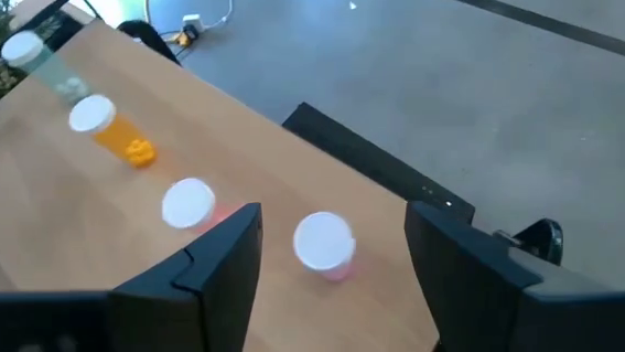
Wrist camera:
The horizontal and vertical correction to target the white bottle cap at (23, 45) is eight inches to the left and two inches up.
